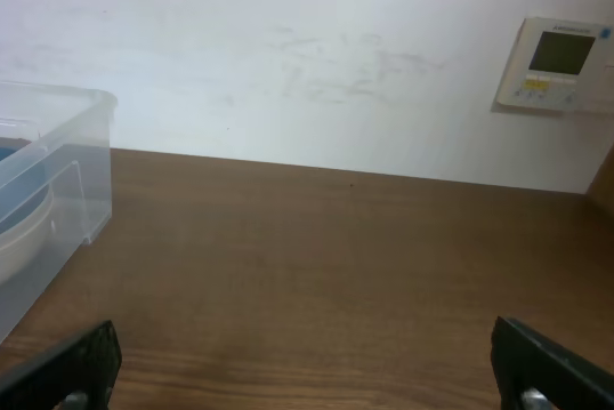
In this image, the container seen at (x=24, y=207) sits on the gripper's left.
The picture puts the container at a depth of 266mm.
